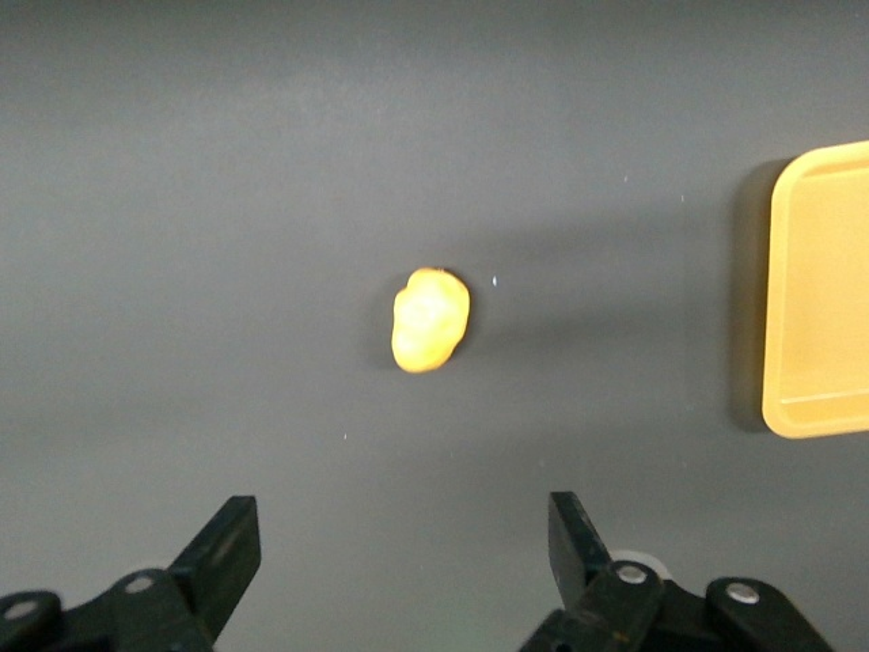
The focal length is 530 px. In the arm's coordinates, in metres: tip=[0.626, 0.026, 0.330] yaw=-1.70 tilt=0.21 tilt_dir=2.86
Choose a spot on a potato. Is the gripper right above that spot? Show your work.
Potato: at (429, 321)
Going straight down, the gripper lands at: (436, 305)
Offset right in the image ≈ -0.007 m
Offset up in the image ≈ -0.012 m
Image right, in the arm's axes = (cos(yaw), sin(yaw)) = (cos(-1.70), sin(-1.70)) = (-0.129, -0.992)
Image up, in the arm's axes = (-sin(yaw), cos(yaw)) = (0.992, -0.129)
Move = offset right × image right + offset up × image up = -0.007 × (-0.129, -0.992) + (-0.012) × (0.992, -0.129) = (-0.011, 0.008) m
Target = tip + move = (0.626, 0.026) + (-0.011, 0.008) = (0.615, 0.034) m
Distance to move = √((-0.011)² + 0.008²) = 0.014 m
Lined up (within 0.02 m)? 0.014 < 0.02, so yes
